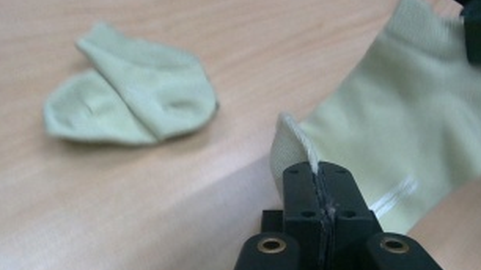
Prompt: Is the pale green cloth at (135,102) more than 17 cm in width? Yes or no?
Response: no

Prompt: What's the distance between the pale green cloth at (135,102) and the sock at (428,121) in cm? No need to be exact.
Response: 16

